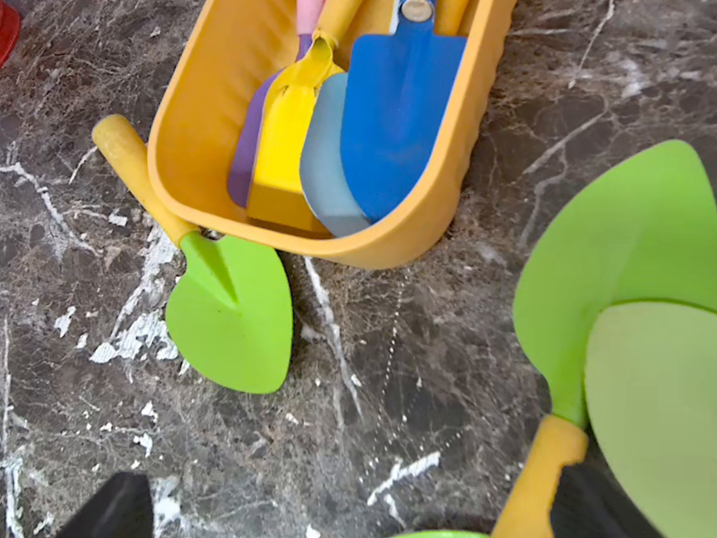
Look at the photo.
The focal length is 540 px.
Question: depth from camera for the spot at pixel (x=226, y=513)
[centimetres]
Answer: 27.8 centimeters

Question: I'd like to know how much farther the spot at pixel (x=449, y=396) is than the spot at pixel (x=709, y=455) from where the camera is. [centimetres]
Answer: 4.9 centimeters

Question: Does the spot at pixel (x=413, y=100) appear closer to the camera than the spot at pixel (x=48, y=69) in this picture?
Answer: yes

